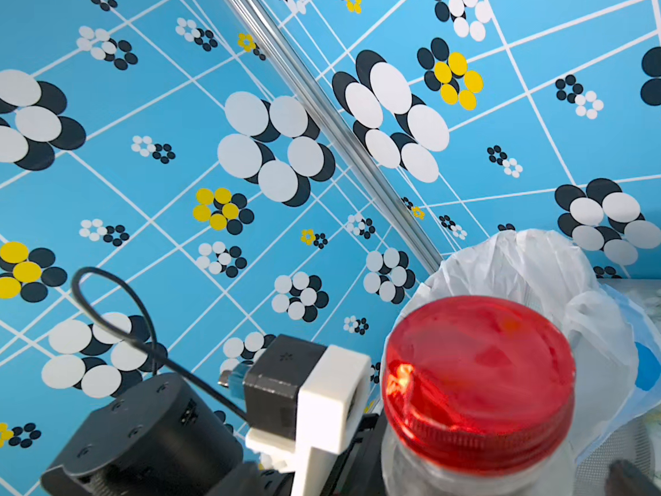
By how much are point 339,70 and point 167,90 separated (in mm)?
293

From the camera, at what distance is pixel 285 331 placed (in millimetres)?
813

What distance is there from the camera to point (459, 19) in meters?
0.516

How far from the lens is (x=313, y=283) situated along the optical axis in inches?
32.94

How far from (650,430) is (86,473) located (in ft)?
1.769

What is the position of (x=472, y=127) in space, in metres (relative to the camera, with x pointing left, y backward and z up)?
(-0.238, -0.613, 0.188)

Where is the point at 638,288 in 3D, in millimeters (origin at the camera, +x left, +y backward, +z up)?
(-497, -526, -60)

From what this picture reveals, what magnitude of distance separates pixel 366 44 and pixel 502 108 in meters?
0.256

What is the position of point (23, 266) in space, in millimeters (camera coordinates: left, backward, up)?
(420, -670, -28)

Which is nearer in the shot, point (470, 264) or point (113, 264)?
point (470, 264)

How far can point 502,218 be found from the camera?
2.286 ft

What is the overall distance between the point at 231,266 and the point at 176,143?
215 millimetres

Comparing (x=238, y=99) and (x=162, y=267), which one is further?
(x=238, y=99)

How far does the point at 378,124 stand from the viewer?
76.7 centimetres

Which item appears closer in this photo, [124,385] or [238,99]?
[124,385]

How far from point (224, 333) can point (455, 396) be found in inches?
27.87

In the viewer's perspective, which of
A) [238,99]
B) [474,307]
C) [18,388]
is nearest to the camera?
[474,307]

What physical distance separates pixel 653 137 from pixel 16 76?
88.3 cm

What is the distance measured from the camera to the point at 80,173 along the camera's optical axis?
69.9 cm

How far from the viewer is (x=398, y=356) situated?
11.9cm

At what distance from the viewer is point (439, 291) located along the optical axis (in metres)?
0.466

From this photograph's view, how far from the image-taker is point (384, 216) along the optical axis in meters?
0.907

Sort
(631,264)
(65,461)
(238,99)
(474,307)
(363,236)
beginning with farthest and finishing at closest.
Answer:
1. (363,236)
2. (238,99)
3. (631,264)
4. (65,461)
5. (474,307)
